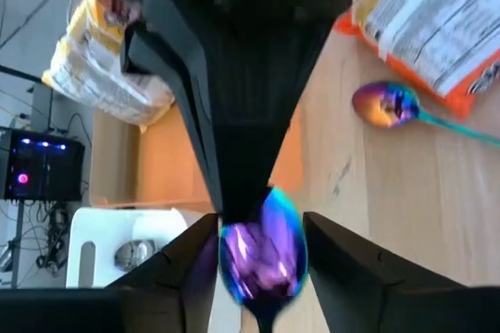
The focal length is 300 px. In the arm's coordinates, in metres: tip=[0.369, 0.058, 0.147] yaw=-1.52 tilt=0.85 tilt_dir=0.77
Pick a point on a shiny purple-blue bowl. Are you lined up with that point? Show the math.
Shiny purple-blue bowl: pixel (262, 252)
Spot straight below the gripper: (257, 221)
Error right in the image ≈ 0.004 m
Error up in the image ≈ -0.011 m
Image right, in the arm's axes = (cos(yaw), sin(yaw)) = (cos(-1.52), sin(-1.52)) = (0.051, -0.999)
Image up, in the arm's axes = (-sin(yaw), cos(yaw)) = (0.999, 0.051)
Move = error right × image right + error up × image up = 0.004 × (0.051, -0.999) + (-0.011) × (0.999, 0.051) = (-0.011, -0.005) m
New position = tip + move = (0.369, 0.058) + (-0.011, -0.005) = (0.358, 0.053) m
Distance to move = √((-0.011)² + (-0.005)²) = 0.012 m
Lined up (within 0.02 m)? 0.012 < 0.02, so yes
